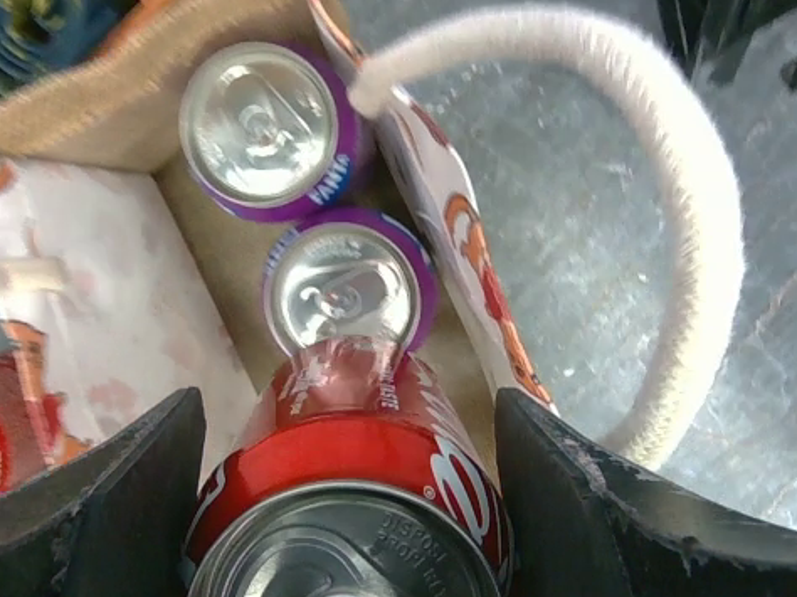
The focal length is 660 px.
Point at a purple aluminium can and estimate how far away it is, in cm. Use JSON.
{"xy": [276, 143], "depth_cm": 22.5}
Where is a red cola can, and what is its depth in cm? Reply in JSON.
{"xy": [347, 564], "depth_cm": 10.4}
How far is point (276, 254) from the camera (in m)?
0.234
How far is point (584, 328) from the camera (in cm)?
33.3
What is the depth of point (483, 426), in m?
0.337
